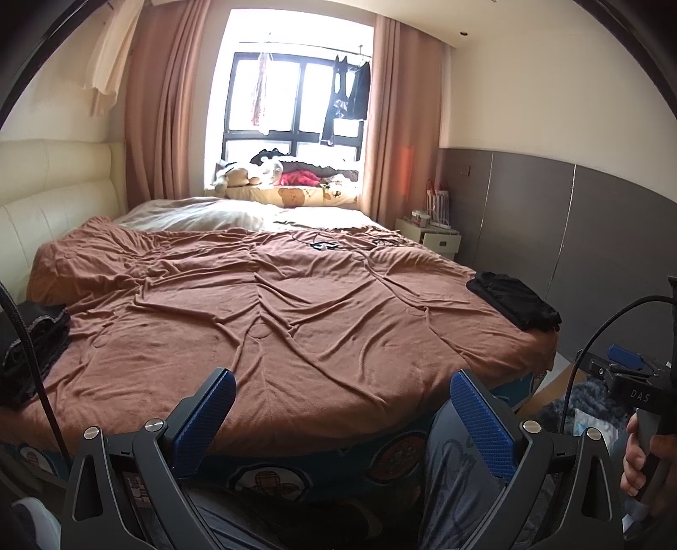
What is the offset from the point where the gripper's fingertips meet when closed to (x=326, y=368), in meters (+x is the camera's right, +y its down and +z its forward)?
(-0.022, 0.095, 0.306)

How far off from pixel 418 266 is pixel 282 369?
2.293 feet

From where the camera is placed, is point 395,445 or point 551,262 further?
point 551,262

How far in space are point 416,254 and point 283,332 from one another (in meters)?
0.680

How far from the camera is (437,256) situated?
43.05 inches

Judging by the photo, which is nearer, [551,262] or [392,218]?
[551,262]

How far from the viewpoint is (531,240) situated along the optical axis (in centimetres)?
131.7

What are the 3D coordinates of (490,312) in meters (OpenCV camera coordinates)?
(0.452, 0.058, 0.684)

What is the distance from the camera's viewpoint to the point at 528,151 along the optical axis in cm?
119.1

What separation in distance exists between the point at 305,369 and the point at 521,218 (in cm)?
169.8

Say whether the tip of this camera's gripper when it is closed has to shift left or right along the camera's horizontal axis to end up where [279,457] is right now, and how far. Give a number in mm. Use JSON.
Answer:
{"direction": "left", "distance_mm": 100}

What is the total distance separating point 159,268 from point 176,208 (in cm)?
80.0

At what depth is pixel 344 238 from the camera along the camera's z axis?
1138 mm

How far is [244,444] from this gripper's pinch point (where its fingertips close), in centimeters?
28.2

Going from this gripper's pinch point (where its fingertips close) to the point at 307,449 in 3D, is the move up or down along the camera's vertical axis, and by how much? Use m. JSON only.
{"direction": "down", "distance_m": 0.200}

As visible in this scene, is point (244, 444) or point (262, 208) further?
point (262, 208)

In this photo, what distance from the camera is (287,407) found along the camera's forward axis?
0.350 m

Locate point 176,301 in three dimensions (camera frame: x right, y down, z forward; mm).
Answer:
(-426, 21, 586)

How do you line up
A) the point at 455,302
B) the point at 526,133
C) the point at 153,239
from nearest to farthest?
the point at 455,302
the point at 153,239
the point at 526,133

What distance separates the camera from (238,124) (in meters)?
1.947

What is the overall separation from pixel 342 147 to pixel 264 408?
2.696m

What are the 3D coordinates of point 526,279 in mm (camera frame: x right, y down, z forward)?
(1230, -96, 1384)

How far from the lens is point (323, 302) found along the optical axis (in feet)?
2.201

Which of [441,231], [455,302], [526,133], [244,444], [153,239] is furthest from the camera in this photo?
[441,231]

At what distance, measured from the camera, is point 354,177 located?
2.052 metres

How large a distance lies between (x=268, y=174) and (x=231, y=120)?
0.858 m

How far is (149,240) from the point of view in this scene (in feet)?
2.973
